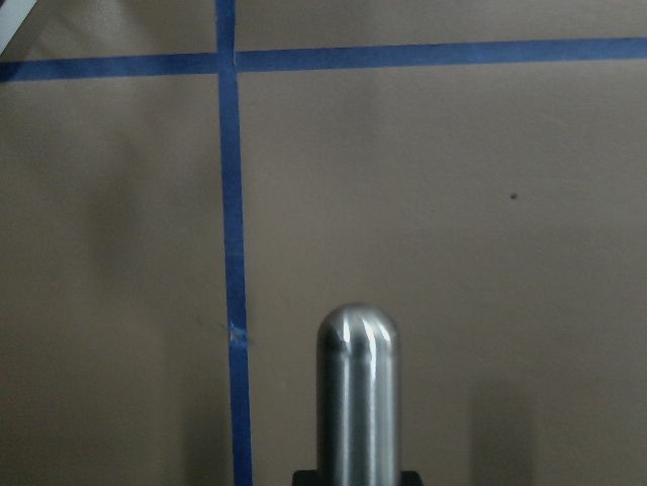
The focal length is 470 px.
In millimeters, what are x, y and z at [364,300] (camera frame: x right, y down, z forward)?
(20, 27, 232)

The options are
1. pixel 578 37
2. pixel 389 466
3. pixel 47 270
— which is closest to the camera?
pixel 389 466

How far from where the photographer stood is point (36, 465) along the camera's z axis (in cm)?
25.2

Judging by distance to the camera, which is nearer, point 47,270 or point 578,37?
point 578,37

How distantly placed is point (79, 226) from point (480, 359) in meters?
0.212

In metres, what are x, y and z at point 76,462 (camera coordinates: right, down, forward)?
(-0.133, 0.116, 0.251)

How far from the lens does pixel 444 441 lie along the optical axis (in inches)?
9.29

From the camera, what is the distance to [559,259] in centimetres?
22.6

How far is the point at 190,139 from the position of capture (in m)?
0.232

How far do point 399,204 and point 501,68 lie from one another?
0.079 metres

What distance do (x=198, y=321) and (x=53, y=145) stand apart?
0.115m

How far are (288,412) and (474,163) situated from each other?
0.154 metres

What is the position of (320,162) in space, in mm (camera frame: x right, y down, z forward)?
(-1, -40, 229)

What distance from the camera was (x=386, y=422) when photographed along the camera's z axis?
0.157 meters

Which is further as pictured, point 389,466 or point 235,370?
point 235,370

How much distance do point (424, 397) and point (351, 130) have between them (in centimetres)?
13.6

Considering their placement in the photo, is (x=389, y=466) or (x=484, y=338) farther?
(x=484, y=338)

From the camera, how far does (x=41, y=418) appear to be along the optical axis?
0.250 metres

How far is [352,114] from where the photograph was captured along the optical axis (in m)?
0.226

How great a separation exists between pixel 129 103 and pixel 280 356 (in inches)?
5.76

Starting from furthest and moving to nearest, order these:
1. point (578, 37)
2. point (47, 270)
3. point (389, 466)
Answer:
point (47, 270) > point (578, 37) > point (389, 466)

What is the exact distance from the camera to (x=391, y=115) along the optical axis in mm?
224

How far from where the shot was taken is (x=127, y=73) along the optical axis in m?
0.231
